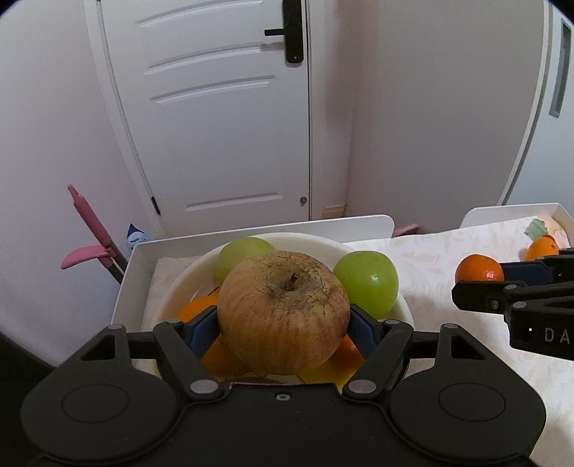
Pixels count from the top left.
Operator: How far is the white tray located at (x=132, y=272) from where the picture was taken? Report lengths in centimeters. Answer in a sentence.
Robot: The distance from the camera to the white tray located at (x=132, y=272) is 23.0 cm.
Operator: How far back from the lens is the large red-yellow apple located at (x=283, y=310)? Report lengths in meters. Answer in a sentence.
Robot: Measured from the camera, the large red-yellow apple located at (x=283, y=310) is 0.117 m away.
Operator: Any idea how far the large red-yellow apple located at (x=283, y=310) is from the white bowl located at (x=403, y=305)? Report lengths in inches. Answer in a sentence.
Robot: Measured point to point, the large red-yellow apple located at (x=283, y=310) and the white bowl located at (x=403, y=305) are 4.9 in apart.
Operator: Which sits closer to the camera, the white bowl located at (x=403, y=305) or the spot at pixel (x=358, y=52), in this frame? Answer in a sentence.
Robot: The nearer to the camera, of the white bowl located at (x=403, y=305) and the spot at pixel (x=358, y=52), is the white bowl located at (x=403, y=305).
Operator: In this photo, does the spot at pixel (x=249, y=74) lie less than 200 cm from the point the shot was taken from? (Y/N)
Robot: Y
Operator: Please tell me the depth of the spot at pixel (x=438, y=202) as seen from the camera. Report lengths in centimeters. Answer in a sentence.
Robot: The distance from the camera to the spot at pixel (x=438, y=202) is 58.7 cm.
